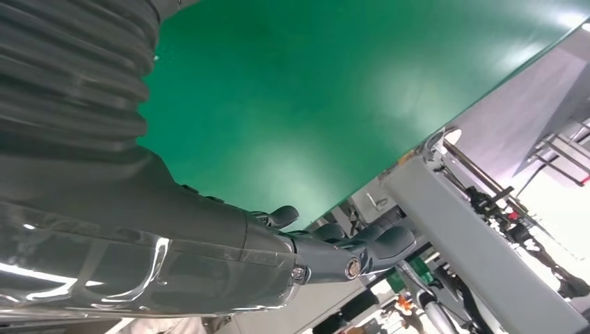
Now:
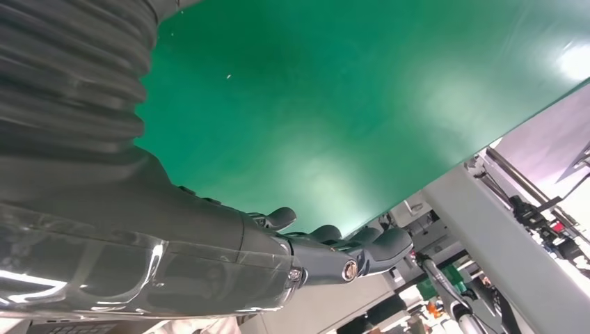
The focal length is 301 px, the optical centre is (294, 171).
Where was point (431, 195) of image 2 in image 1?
[393, 188]
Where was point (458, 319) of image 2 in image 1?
[424, 307]
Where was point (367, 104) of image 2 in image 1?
[307, 88]
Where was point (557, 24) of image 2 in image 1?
[479, 16]
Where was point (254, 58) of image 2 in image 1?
[184, 37]
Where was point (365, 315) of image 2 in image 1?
[339, 312]
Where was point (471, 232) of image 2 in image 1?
[432, 222]
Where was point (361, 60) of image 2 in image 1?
[295, 44]
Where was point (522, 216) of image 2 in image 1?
[478, 205]
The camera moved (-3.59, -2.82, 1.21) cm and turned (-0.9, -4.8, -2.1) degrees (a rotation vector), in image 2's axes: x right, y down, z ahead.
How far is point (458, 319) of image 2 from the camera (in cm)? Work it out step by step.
In image 1: (424, 307)
Lens distortion: small
With the camera's turn undone = (424, 307) rotated by (0.9, 4.8, 2.1) degrees = (449, 312)
Shift in x = 449 - 458 = -9 px, too small to triangulate
Depth by eye ≈ 131.0 cm
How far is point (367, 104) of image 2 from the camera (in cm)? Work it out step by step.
In image 1: (307, 88)
Lens distortion: small
With the camera's turn undone = (307, 88) rotated by (0.9, 4.8, 2.1) degrees = (336, 83)
Shift in x = 336 - 367 = -31 px
Pixels from centre = 336 - 294 = 42 px
Depth = (focal length * move right - pixels from centre * move ahead) / shift = (301 * (-3.59) - 42 * 1.21) / (-31) = (-1080.59 - 50.82) / (-31) = -1131.41 / (-31) = 36.5 cm
